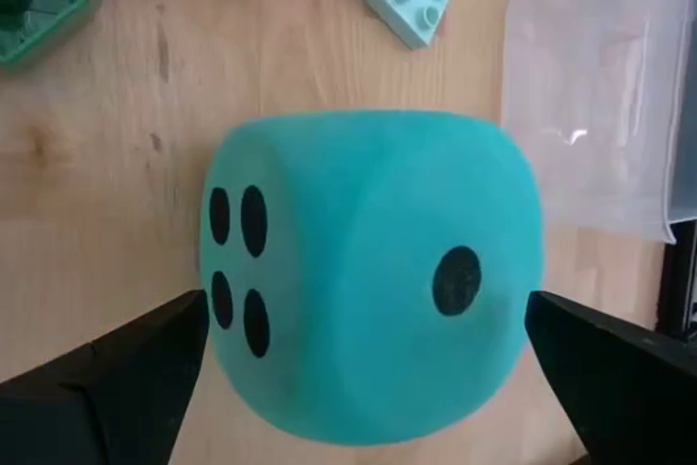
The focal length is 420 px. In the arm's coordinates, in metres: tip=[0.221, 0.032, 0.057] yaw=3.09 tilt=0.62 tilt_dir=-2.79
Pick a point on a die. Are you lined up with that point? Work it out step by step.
Die: at (368, 266)
Going straight down, the gripper lands at: (259, 262)
Error right in the image ≈ -0.015 m, after correcting for the viewing angle (in raw pixels, the point is right of the landing spot)
Error up in the image ≈ 0.015 m
Image right, in the arm's axes = (cos(yaw), sin(yaw)) = (cos(3.09), sin(3.09)) = (-0.999, 0.052)
Image up, in the arm's axes = (-sin(yaw), cos(yaw)) = (-0.052, -0.999)
Move = error right · image right + error up · image up = -0.015 · (-0.999, 0.052) + 0.015 · (-0.052, -0.999) = (0.014, -0.016) m
New position = tip + move = (0.221, 0.032) + (0.014, -0.016) = (0.235, 0.016) m
Distance to move = √(0.014² + (-0.016)²) = 0.021 m
Lined up (within 0.02 m)? 0.021 ≥ 0.02, so no
